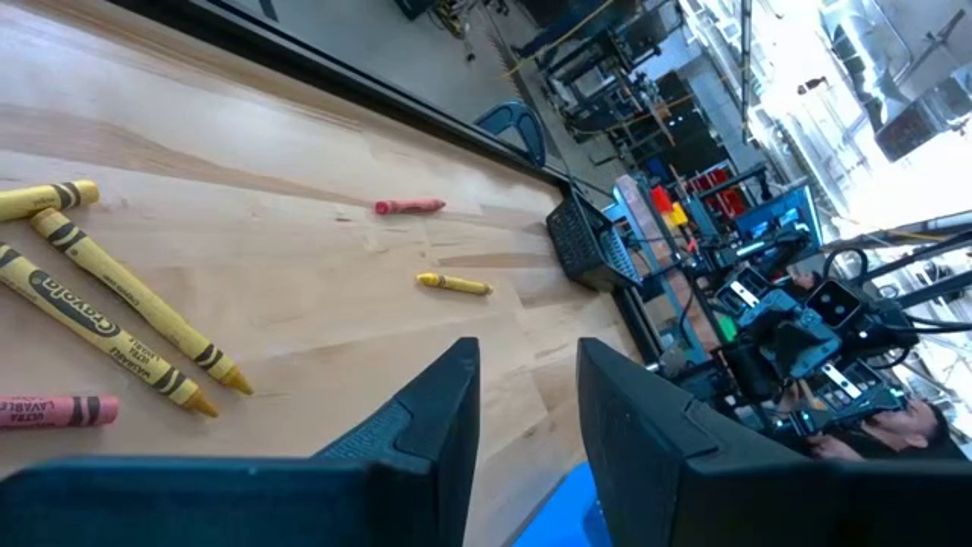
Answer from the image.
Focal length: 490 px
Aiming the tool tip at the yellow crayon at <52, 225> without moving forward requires 15.8 cm to the left and 1.6 cm up.
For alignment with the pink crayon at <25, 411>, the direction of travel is left.
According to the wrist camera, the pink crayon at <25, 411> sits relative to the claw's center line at 2.6 cm down.
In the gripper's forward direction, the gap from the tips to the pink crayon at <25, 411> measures 1.8 cm.
